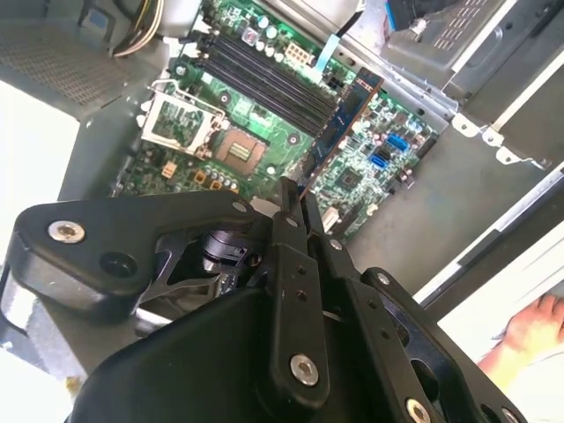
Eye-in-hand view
The distance from the camera to the thin strip located at <339, 115> is 6.0 inches.
The distance from the camera to pixel <357, 316> is 3.3 inches.
The distance from the camera to pixel <373, 119> is 12.9 inches.
The distance from the camera to pixel <158, 55> is 12.0 inches.
The distance from the camera to pixel <274, 285> is 3.2 inches.
